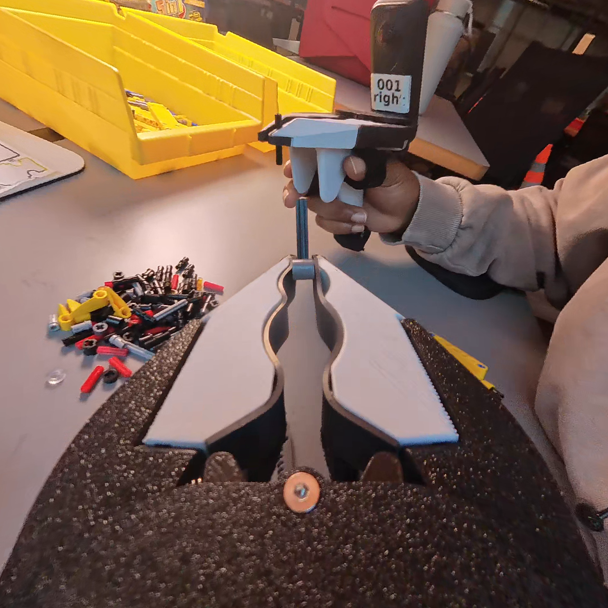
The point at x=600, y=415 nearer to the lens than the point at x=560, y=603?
Nope
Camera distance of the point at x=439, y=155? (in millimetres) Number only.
626
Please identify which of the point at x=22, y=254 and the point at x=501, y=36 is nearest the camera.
point at x=22, y=254
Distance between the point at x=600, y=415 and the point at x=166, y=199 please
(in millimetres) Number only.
409
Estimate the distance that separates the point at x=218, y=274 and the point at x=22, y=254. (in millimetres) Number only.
135
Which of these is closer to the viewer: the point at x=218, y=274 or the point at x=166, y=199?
point at x=218, y=274
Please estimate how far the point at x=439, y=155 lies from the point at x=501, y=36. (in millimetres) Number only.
6166
